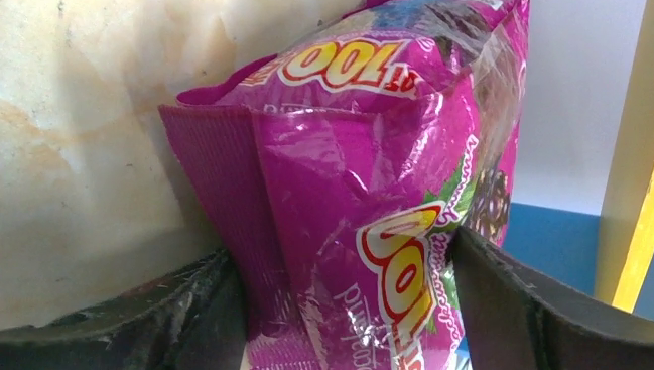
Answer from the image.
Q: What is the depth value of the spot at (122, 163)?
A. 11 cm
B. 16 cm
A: A
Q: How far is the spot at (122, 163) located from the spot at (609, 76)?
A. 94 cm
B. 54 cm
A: B
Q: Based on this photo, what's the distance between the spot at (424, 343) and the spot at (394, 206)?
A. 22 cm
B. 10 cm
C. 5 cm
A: C
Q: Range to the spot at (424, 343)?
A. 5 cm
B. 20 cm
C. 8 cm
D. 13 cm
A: D
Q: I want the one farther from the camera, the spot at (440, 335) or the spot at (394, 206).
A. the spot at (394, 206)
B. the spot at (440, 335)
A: B
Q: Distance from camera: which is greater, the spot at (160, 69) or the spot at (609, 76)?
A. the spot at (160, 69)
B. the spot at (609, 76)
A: B
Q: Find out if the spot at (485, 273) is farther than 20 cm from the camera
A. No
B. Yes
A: A
